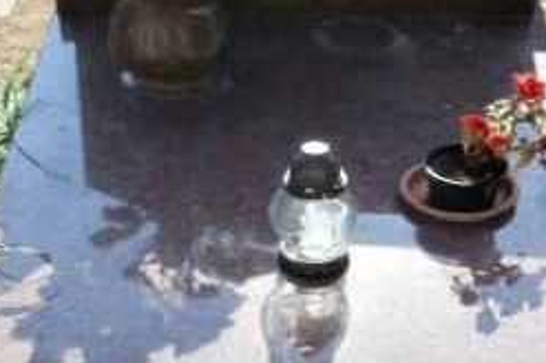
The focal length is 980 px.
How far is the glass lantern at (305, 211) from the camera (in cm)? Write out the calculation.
Edges: (311, 138), (310, 283)
Real size ≈ 18.3 cm
Apparent size = sqrt((311 - 310)^2 + (283 - 138)^2) = 145 px
Distance from the camera = focal length * real size / apparent size = 980 * 18.3 / 145 = 123.7 cm
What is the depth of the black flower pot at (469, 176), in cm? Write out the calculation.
Edges: (424, 174), (506, 174)
Real size ≈ 11.0 cm
Apparent size = 506 - 424 = 82 px
Distance from the camera = focal length * real size / apparent size = 980 * 11.0 / 82 = 131.5 cm
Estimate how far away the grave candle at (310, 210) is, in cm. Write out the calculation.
Edges: (310, 139), (310, 282)
Real size ≈ 18.2 cm
Apparent size = 282 - 139 = 143 px
Distance from the camera = focal length * real size / apparent size = 980 * 18.2 / 143 = 124.7 cm
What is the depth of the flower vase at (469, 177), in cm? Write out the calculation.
Edges: (424, 174), (506, 174)
Real size ≈ 11.0 cm
Apparent size = 506 - 424 = 82 px
Distance from the camera = focal length * real size / apparent size = 980 * 11.0 / 82 = 131.5 cm
